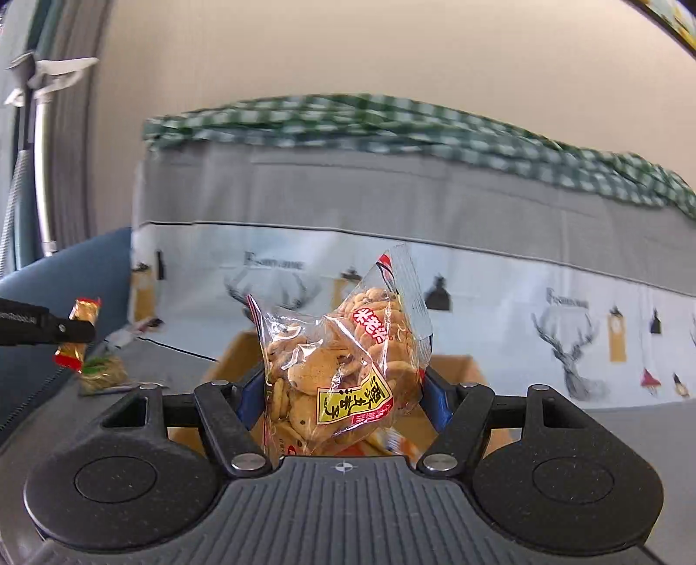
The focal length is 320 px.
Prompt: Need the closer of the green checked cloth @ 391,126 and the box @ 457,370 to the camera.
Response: The box is closer to the camera.

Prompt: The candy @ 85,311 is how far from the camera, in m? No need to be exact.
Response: 0.20 m.

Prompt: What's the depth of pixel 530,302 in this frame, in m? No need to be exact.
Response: 0.58 m or so.

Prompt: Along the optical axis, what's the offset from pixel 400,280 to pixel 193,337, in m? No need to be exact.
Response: It's 0.43 m farther away.

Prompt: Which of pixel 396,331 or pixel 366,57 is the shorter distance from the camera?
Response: It's pixel 396,331.

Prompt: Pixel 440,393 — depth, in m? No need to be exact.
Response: Somewhere near 0.10 m.

